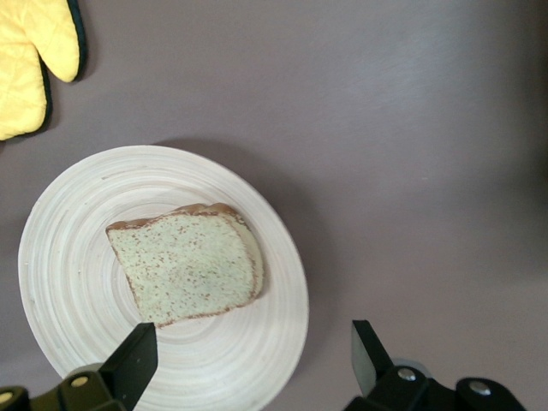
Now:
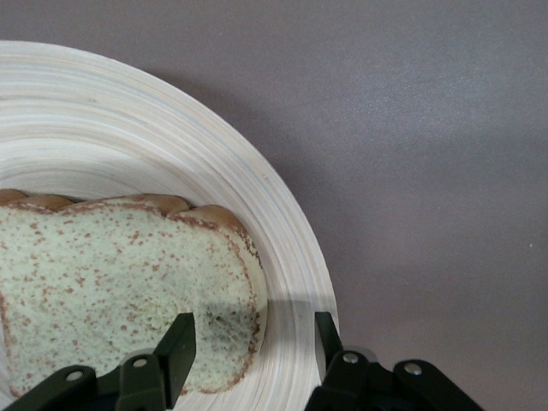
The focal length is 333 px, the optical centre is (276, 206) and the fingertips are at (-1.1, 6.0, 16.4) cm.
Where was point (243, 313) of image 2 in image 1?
[244, 256]
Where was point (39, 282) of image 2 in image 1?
[143, 264]
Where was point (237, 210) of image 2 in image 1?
[228, 202]
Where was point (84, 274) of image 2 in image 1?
[162, 255]
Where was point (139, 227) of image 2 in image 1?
[181, 223]
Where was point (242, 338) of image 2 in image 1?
[248, 270]
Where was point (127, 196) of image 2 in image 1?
[173, 210]
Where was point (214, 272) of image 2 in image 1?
[223, 237]
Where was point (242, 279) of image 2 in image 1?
[237, 237]
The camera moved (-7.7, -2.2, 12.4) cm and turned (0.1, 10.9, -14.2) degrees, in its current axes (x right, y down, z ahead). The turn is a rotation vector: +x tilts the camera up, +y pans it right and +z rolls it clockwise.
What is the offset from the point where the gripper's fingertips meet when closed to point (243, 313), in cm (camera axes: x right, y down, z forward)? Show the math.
In image 1: (244, 256)
Lens distortion: small
Corrected for the turn = (244, 256) rotated by (-0.1, -10.9, 14.2) degrees = (167, 241)
Parallax in x = 167 − 243 = -76 px
Pixels from centre = 167 − 276 = -109 px
Depth = (focal length × move right − pixels from centre × move ahead) ÷ parallax = (333 × (-7.7) − (-109) × 12.4) ÷ (-76) = (-2564.1 − (-1351.6)) ÷ (-76) = -1212.5 ÷ (-76) = 16.0 cm
Right of the camera = (x − centre x) × depth ÷ focal length = (243 − 276) × 16.0 ÷ 333 = -1.6 cm
Down from the camera = (y − centre y) × depth ÷ focal length = (313 − 206) × 16.0 ÷ 333 = 5.1 cm
From the fingertips = (right, down, depth) − fingertips = (-1.6, 5.1, 16.0) − (-1.1, 6.0, 16.4) = (-0.5, -0.9, -0.4) cm
Would closing now pinch that exact spot? yes
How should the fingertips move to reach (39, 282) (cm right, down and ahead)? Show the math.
In image 1: (143, 264)
Lens distortion: small
Corrected for the turn = (143, 264) rotated by (-0.1, -10.9, 14.2) degrees = (51, 224)
Parallax in y = 224 − 282 = -58 px
Pixels from centre = 224 − 206 = 18 px
Depth = (focal length × move down − pixels from centre × move ahead) ÷ parallax = (333 × (-2.2) − 18 × 12.4) ÷ (-58) = (-732.6 − 223.2) ÷ (-58) = -955.8 ÷ (-58) = 16.5 cm
Right of the camera ≈ -11.9 cm
Down from the camera ≈ 3.8 cm
From the fingertips = (right, down, depth) − fingertips = (-11.9, 3.8, 16.5) − (-1.1, 6.0, 16.4) = (-10.8, -2.2, 0.1) cm
Would closing now pinch that exact spot? no
